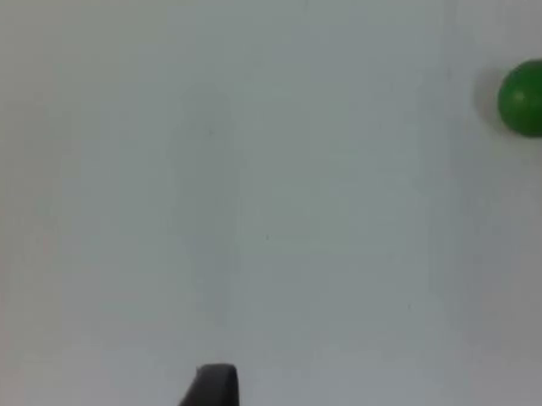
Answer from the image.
Question: Depth comparison between point (35, 383) and point (427, 79): which is farther?
Answer: Point (427, 79).

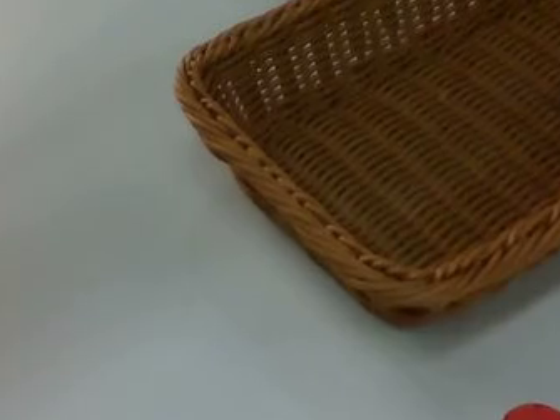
Question: Depth comparison between point (10, 154) and point (380, 412): which is farther?
Answer: Point (10, 154).

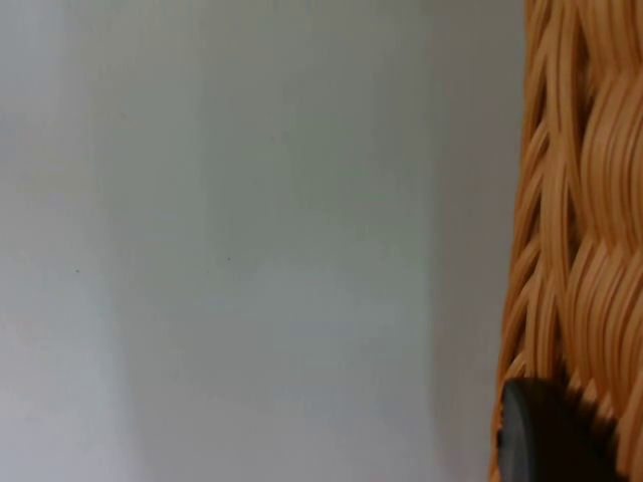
Question: Depth comparison between point (432, 27) and point (115, 119): which is farther?
Answer: Point (432, 27).

